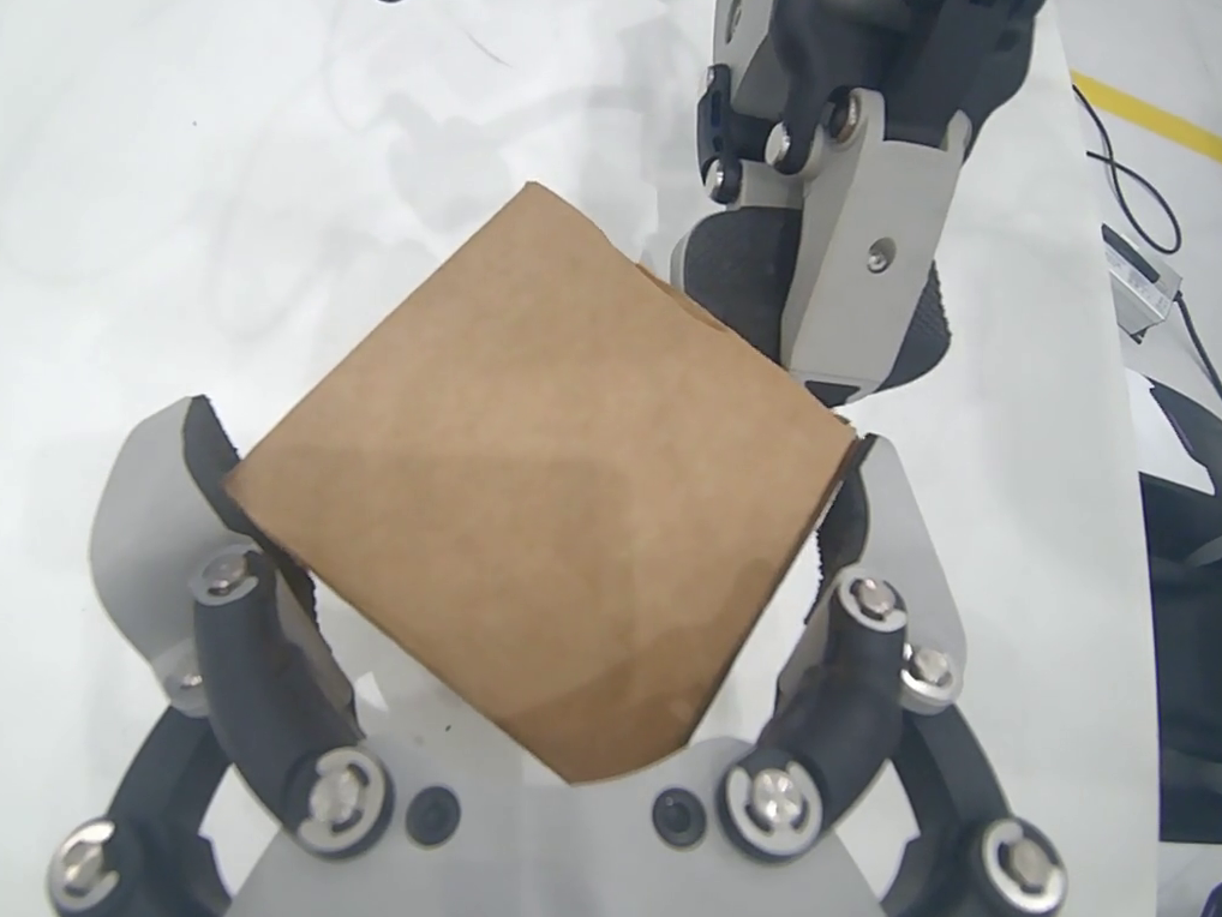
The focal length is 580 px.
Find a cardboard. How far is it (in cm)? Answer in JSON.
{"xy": [553, 479], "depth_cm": 9.6}
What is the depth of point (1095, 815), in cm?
17.4
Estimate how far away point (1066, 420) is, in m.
0.226
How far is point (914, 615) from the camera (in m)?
0.086
